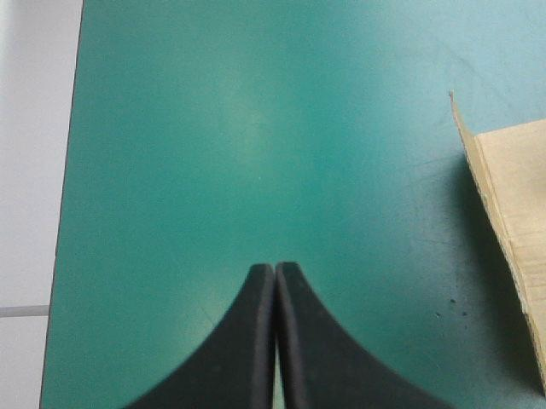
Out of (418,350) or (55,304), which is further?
(55,304)

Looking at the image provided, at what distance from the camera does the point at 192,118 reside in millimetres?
422

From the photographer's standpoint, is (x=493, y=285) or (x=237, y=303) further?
(x=493, y=285)

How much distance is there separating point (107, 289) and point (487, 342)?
32.4 cm

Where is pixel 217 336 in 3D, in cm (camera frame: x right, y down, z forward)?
(-1.0, 2.9, 8.0)

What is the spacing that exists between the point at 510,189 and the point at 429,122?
7.6 centimetres

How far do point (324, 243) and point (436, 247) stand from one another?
0.083m

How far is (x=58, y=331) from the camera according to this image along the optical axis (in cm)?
41.5

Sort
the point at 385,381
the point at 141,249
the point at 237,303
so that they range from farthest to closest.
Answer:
1. the point at 141,249
2. the point at 237,303
3. the point at 385,381

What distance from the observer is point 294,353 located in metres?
0.074

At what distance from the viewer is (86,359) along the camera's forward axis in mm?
394

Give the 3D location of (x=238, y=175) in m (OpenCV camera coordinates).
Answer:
(-0.029, -0.008, 0.386)

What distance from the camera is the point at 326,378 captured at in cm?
6.5

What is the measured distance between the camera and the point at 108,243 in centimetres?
42.0

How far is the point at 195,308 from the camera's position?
36.6 centimetres

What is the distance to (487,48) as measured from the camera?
13.14 inches

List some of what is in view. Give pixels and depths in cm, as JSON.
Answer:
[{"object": "box", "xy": [512, 196], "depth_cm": 30.0}]

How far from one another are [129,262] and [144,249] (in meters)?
0.020
